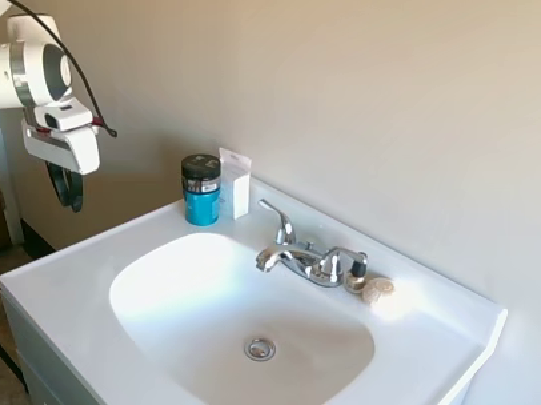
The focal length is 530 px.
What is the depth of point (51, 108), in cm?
88.3
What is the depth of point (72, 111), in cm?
88.8
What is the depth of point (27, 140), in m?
1.000
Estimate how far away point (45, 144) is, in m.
0.951
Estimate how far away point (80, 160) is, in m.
0.889
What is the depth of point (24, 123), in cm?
97.7
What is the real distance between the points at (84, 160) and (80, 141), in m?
0.032
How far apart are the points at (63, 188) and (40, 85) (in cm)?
26.8
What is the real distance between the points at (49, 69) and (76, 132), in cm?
12.8
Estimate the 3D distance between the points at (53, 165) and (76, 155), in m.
0.123
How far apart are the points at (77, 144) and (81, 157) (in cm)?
2.3
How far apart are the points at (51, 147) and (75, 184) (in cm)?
7.8
